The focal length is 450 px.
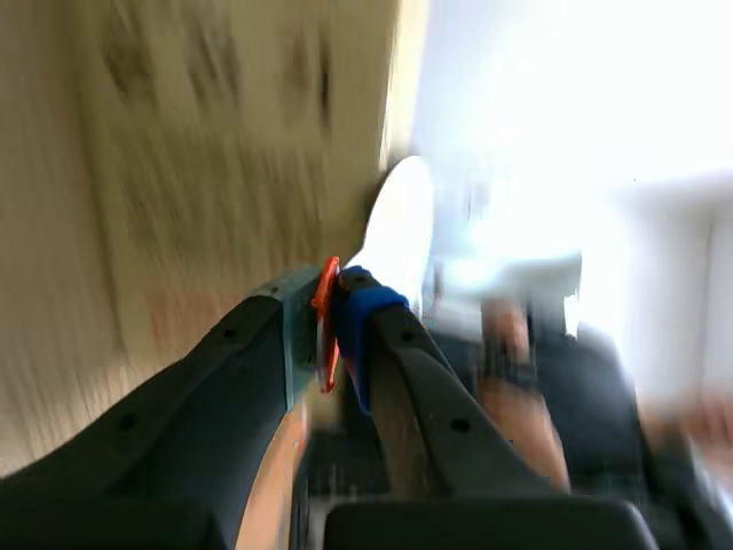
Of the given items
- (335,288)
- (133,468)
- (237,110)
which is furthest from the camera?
(237,110)

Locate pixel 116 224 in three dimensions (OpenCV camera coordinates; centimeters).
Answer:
(-9.4, -1.8, 16.3)

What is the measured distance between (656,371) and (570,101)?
1.637 m

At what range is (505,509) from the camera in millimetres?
41

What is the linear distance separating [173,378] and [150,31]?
0.369 feet

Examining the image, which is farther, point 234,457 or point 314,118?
point 314,118

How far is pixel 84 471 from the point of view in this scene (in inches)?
2.03

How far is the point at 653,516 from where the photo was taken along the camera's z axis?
0.744m

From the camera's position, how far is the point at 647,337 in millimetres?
2570

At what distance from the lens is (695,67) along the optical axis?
1562mm

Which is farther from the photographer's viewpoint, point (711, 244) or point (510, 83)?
point (711, 244)

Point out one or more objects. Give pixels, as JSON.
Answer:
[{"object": "white disc paddle", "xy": [401, 229]}]

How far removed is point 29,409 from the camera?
0.501 ft

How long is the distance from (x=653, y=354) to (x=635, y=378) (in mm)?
176

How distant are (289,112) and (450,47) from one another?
1853mm

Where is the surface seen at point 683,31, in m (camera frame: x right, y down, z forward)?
(1.001, -0.779, 1.428)

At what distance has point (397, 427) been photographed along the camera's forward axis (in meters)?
0.076

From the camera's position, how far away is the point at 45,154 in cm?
14.1
